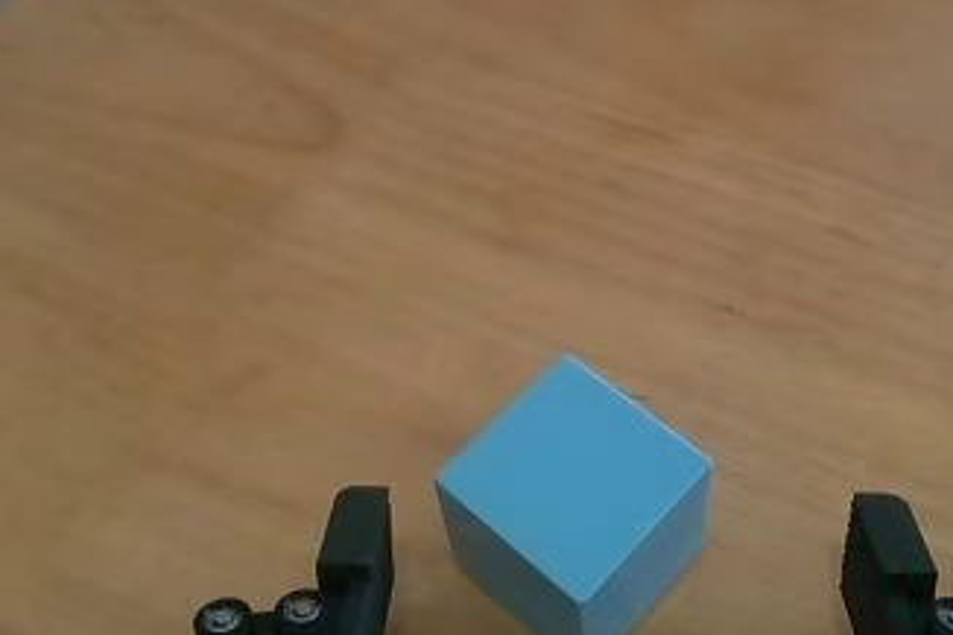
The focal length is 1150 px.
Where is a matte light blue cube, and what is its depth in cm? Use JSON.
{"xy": [577, 498], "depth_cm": 16.6}
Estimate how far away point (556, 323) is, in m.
0.224
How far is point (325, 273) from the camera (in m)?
0.234
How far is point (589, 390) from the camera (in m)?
0.178
